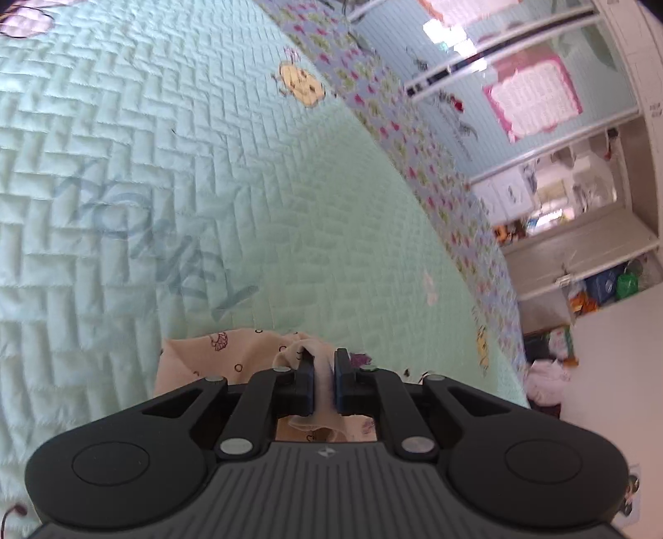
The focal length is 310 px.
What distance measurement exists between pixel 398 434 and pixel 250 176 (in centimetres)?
21.1

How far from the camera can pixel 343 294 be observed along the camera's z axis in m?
0.263

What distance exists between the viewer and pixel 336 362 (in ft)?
0.412

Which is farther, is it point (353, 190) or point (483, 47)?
point (483, 47)

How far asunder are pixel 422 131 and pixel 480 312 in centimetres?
58.4

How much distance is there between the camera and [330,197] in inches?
11.78

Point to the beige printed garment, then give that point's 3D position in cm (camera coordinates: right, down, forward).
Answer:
[215,356], at (-5.9, 4.0, 15.4)

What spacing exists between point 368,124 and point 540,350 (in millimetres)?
1745

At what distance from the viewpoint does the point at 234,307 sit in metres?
0.179

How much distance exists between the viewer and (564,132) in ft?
4.637

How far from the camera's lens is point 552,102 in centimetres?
131.8

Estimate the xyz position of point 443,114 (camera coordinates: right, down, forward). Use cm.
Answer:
(75.4, -107.4, 167.8)

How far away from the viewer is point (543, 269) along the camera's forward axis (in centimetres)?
228.7

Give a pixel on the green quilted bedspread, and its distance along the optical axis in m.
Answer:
(166, 166), 0.167 m

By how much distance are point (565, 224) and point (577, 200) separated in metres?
0.292

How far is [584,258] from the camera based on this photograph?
1984mm

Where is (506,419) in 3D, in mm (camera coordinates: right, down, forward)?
(45, 35, 62)

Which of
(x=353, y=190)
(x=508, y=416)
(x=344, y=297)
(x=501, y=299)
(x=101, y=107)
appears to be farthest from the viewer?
(x=501, y=299)

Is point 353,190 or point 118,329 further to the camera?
point 353,190
